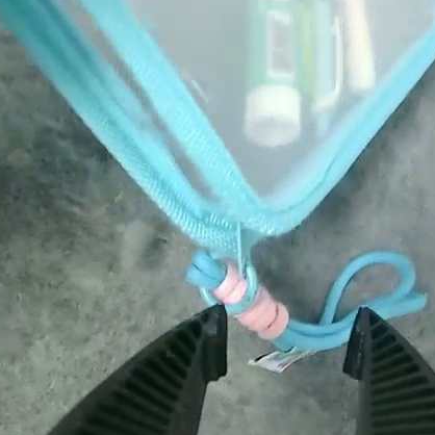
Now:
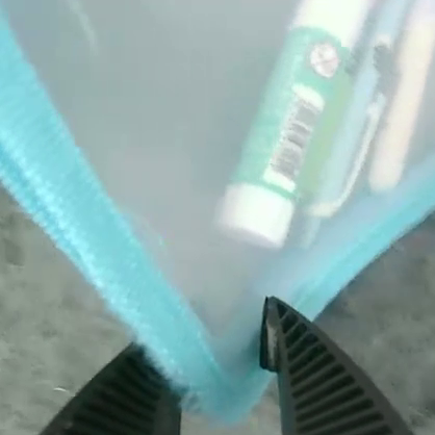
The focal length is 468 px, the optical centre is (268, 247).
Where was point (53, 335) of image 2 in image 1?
[140, 331]
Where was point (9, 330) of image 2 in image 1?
[107, 325]
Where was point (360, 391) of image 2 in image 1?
on the gripper
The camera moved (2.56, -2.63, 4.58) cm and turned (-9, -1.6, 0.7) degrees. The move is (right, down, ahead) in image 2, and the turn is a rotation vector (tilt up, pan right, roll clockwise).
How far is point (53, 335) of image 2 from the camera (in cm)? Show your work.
In image 1: (140, 331)
Lens distortion: small
Without the rotation = (140, 331) rotated by (9, 1.6, -0.7) degrees = (156, 258)
Shift in x = 156 - 53 = 103 px
Pixels from centre = 156 - 268 = -112 px
Depth = (focal length × move right - pixels from centre × move ahead) / shift = (468 × 2.56 - (-112) × 4.58) / 103 = (1198.08 - (-512.96)) / 103 = 1711.04 / 103 = 16.6 cm
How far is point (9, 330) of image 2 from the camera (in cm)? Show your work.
In image 1: (107, 325)
Lens distortion: small
Without the rotation = (107, 325) rotated by (9, 1.6, -0.7) degrees = (124, 252)
Shift in x = 124 - 9 = 115 px
Pixels from centre = 124 - 268 = -144 px
Depth = (focal length × move right - pixels from centre × move ahead) / shift = (468 × 2.56 - (-144) × 4.58) / 115 = (1198.08 - (-659.52)) / 115 = 1857.6 / 115 = 16.2 cm
